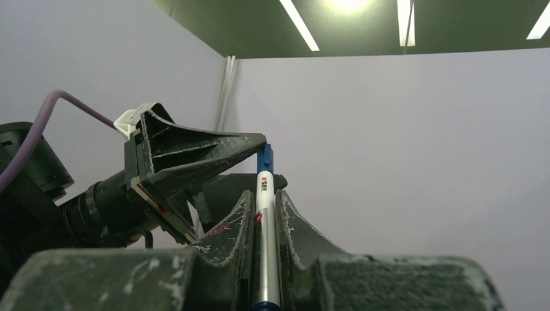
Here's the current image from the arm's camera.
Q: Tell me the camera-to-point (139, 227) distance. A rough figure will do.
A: 0.22 meters
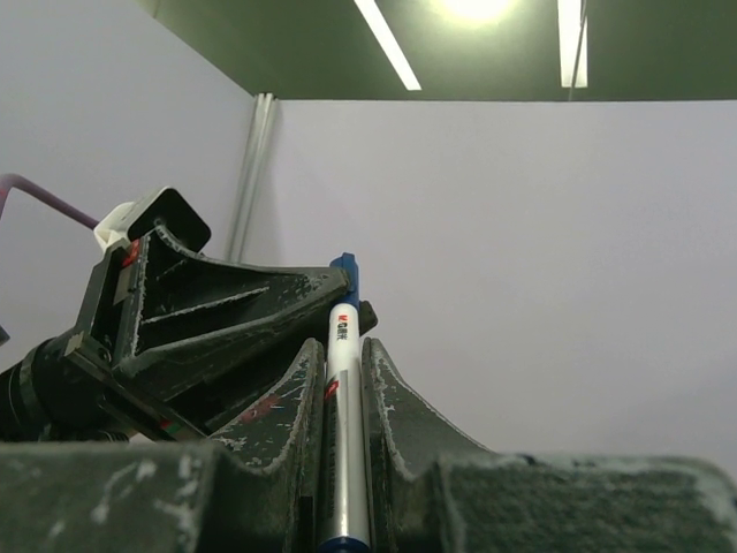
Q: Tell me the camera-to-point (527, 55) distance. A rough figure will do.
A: 2.51 meters
